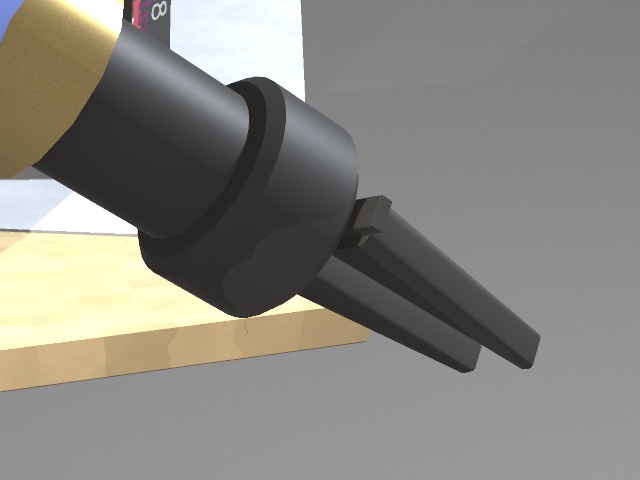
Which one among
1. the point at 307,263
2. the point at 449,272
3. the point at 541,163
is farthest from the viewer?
the point at 541,163

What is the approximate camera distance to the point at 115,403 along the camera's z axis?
1.87 metres

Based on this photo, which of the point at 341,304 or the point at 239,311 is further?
the point at 341,304

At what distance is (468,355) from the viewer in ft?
2.43

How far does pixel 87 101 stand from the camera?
58.8cm

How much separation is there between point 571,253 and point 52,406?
2.362 feet

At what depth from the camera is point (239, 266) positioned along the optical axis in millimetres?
626

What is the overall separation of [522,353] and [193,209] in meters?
0.16

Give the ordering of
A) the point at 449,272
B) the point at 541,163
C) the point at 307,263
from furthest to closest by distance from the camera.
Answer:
the point at 541,163 → the point at 449,272 → the point at 307,263

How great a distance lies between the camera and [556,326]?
6.785 feet

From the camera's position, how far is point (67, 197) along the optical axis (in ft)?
3.29

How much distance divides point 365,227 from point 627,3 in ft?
8.08

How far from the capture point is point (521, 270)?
7.150 feet

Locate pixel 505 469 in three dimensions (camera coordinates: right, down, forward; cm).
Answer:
(19.1, 23.7, 181.4)

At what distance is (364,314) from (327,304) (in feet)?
0.05

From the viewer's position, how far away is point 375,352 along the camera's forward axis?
1994 millimetres

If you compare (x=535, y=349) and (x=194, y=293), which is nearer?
(x=194, y=293)

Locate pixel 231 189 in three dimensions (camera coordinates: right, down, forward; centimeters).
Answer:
(-3.1, -1.8, 62.2)

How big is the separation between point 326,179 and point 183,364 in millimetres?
300

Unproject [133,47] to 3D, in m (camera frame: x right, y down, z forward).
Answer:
(-0.064, -0.066, 0.602)

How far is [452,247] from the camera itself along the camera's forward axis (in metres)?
2.22

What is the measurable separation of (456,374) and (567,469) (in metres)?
0.20
